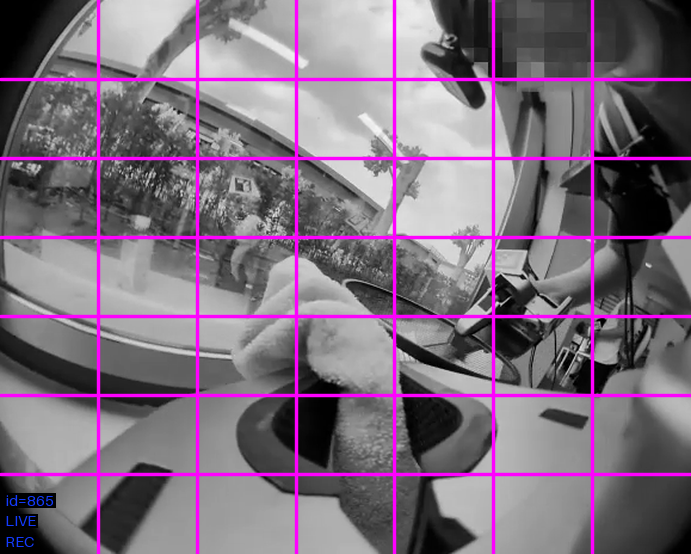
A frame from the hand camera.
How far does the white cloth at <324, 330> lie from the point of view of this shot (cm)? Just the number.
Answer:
7.2
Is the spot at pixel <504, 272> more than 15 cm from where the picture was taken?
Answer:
Yes
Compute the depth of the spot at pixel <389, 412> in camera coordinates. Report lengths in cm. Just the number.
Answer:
6.5
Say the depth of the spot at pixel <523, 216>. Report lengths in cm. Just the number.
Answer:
79.9
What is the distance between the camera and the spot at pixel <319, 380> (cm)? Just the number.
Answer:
7.2
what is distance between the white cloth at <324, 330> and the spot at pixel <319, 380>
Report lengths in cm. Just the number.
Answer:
2.3
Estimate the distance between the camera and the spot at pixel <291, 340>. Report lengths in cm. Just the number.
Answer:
7.6
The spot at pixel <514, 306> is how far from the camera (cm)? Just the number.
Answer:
20.8
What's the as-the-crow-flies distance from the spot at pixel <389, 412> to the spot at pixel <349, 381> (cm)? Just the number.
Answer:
2.4
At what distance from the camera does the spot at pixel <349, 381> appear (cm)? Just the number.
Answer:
6.6
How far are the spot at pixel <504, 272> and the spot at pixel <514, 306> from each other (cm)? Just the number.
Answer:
5.6
